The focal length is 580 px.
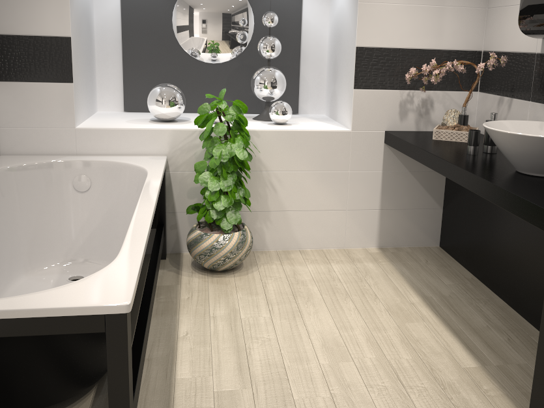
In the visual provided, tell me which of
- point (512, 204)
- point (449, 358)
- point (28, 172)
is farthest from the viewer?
point (28, 172)

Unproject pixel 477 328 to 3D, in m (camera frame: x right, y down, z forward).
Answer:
(1.07, 0.65, 3.00)

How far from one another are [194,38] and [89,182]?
1.45 metres

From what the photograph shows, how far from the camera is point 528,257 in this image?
3.06m

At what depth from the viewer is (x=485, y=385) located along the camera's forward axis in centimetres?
251

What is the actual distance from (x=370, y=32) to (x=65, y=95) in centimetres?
198

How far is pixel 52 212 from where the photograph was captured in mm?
3556

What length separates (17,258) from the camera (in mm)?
3398

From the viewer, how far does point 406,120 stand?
3.91 metres

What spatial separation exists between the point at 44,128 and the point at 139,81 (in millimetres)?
990

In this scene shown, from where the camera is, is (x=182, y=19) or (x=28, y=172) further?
(x=182, y=19)

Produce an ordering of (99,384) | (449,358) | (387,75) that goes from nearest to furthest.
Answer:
1. (99,384)
2. (449,358)
3. (387,75)

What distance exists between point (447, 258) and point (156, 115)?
223cm

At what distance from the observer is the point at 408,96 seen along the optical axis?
3859 millimetres

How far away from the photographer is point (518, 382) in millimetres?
2533

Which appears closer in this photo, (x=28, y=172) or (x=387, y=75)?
(x=28, y=172)

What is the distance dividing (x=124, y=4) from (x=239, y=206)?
1.84 metres

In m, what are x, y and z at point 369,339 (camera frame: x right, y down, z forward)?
(0.48, 0.67, 2.87)

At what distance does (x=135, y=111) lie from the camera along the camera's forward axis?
176 inches

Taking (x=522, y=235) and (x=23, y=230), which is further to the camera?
(x=23, y=230)

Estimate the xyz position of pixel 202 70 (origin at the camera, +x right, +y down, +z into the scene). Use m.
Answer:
(-0.53, -1.03, 4.44)

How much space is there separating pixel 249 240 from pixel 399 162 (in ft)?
3.94

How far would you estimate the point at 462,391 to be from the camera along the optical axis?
2.47 meters
